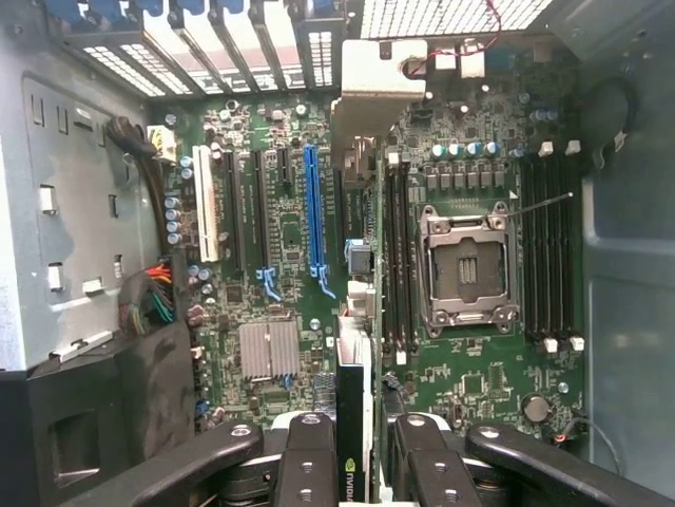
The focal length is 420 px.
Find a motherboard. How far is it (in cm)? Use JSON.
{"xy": [481, 295], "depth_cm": 32.1}
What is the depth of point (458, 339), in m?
0.327
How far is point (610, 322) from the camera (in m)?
0.296
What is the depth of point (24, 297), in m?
0.184
